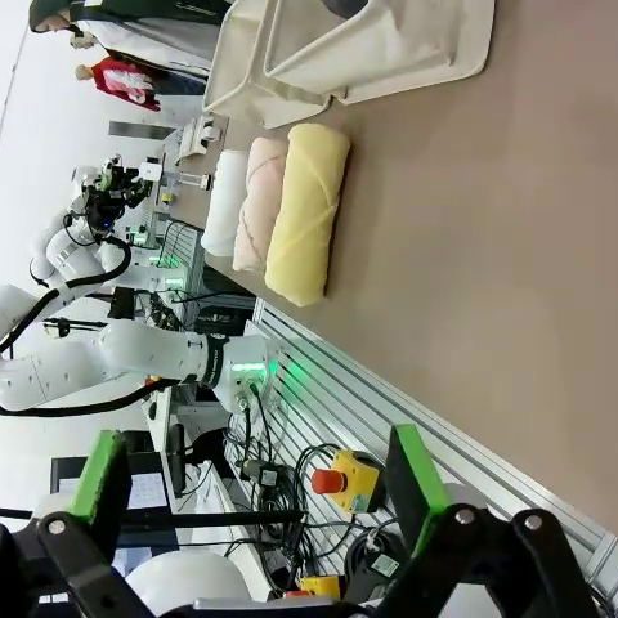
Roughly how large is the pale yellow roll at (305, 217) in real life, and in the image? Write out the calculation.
Real size ~ 22.5 cm
Edge pixels: (291, 301), (321, 126)
Apparent size = sqrt((321 - 291)**2 + (301 - 126)**2) = 178 px
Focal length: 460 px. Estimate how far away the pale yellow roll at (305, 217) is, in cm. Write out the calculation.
Depth = focal length * real size / apparent size = 460 * 22.5 / 178 = 58.1 cm
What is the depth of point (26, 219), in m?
4.015
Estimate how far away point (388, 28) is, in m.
0.323
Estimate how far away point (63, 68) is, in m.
3.755
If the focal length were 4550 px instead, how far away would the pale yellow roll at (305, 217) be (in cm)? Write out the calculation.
Depth = focal length * real size / apparent size = 4550 * 22.5 / 178 = 575.1 cm
